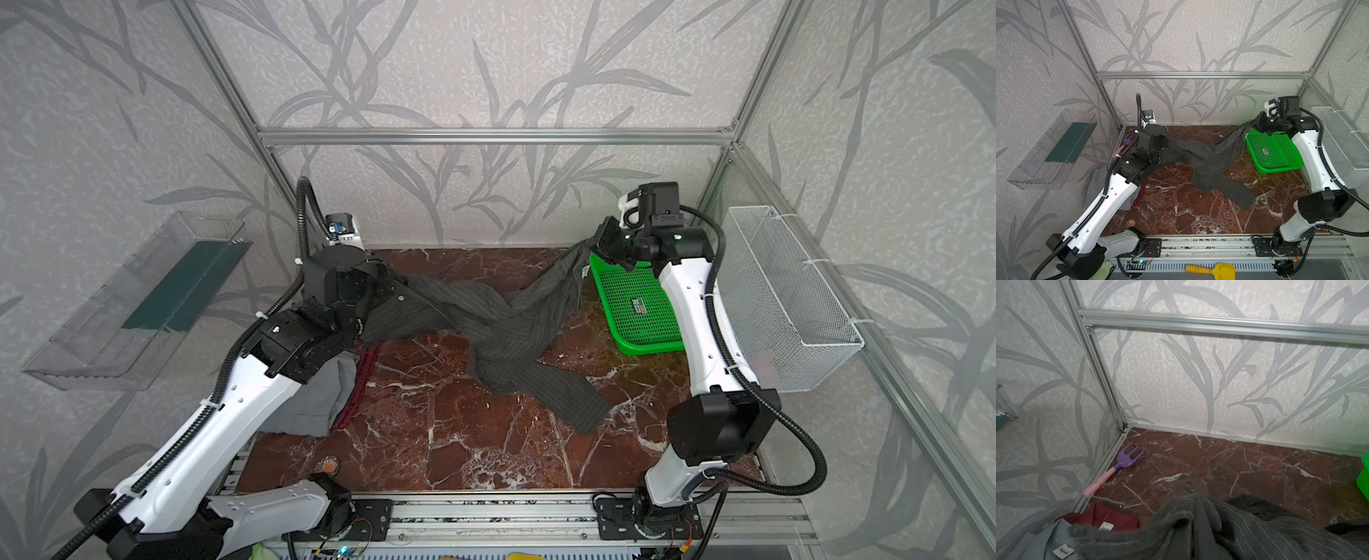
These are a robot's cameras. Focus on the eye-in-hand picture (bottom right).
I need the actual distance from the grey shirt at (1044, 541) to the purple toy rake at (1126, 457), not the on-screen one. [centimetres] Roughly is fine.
26

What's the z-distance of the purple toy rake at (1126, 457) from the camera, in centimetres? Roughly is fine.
57

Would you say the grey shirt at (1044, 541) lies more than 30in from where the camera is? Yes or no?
No

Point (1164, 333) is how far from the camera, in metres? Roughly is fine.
0.46

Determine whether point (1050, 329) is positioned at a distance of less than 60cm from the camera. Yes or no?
Yes

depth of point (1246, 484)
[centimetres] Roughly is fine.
49

